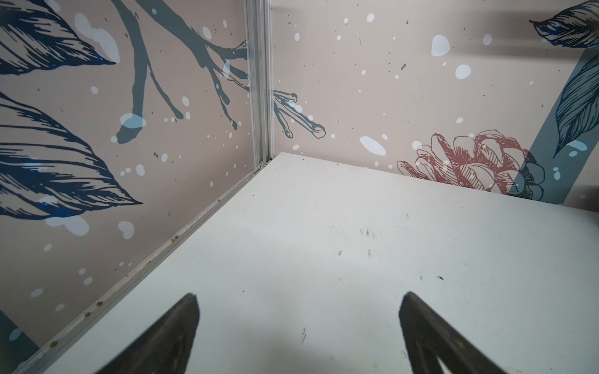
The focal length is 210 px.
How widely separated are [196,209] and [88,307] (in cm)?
18.2

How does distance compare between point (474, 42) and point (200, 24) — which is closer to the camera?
point (200, 24)

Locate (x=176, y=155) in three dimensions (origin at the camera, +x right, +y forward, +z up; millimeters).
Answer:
(-194, 335, 40)

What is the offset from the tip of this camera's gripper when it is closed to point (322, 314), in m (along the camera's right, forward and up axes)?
(0.025, 0.119, -0.074)

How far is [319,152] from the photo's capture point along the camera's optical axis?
0.534m

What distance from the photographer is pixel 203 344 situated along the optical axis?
0.186m

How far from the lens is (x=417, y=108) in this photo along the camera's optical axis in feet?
1.412

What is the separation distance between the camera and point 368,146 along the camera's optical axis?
19.30 inches

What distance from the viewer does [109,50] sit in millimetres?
229

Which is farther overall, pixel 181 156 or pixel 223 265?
pixel 181 156

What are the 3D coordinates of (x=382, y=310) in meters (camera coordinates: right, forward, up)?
(0.088, 0.218, -0.124)

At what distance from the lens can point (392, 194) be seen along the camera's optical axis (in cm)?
40.1

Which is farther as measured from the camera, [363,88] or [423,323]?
[363,88]

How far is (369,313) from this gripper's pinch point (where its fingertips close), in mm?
160

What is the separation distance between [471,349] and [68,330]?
37.0cm

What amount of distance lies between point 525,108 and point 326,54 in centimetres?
37.7

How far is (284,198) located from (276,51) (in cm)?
31.4

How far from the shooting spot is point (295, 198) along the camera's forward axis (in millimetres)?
379

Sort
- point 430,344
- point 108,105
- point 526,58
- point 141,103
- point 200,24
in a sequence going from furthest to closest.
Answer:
point 526,58 → point 200,24 → point 141,103 → point 108,105 → point 430,344

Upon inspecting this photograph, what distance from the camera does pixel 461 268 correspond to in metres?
0.266

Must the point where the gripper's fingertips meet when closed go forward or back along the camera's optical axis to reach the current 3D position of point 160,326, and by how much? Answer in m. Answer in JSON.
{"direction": "back", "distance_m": 0.022}

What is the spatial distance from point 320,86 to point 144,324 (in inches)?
18.48

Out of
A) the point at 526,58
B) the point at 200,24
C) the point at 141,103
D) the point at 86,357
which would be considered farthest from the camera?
the point at 526,58

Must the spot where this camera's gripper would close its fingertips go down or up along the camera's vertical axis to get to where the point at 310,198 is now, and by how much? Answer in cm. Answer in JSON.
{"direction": "up", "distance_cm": 2.4}

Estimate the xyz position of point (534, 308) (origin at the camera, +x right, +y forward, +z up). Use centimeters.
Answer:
(25.7, 22.8, -12.8)

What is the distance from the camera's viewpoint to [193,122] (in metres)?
0.353

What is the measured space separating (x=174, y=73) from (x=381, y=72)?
1.222 ft
